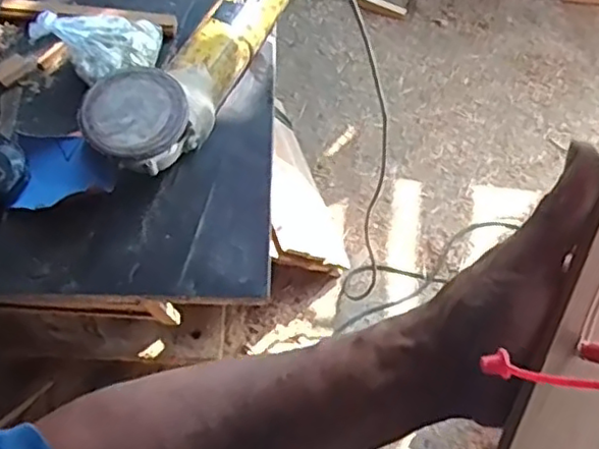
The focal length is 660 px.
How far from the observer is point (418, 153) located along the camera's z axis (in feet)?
5.47

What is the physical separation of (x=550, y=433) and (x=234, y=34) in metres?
0.48

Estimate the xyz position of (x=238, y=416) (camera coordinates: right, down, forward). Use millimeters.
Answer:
(-29, 92, 324)

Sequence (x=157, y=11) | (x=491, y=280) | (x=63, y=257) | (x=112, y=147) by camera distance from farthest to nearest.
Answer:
(x=157, y=11), (x=63, y=257), (x=112, y=147), (x=491, y=280)

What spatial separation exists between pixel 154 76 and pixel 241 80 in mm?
142

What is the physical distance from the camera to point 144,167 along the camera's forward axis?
603mm

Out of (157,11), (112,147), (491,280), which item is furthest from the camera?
(157,11)

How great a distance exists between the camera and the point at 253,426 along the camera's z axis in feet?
1.06

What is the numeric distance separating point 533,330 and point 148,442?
0.19m

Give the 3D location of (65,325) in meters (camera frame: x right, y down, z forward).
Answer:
(-0.481, 0.205, 1.360)

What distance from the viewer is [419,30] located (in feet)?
5.99

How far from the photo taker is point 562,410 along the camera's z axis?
0.29 meters

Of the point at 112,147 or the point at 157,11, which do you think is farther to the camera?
the point at 157,11

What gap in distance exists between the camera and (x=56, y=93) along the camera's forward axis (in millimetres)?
709

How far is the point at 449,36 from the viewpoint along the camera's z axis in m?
1.82

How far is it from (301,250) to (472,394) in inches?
37.28

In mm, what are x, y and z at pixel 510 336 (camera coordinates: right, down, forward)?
(90, 47, 285)

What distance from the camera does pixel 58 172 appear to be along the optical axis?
0.67m

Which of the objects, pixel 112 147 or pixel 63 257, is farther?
pixel 63 257

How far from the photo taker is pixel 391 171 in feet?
5.43

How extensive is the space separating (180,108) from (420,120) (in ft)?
4.00

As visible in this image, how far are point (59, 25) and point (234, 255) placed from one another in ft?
0.94
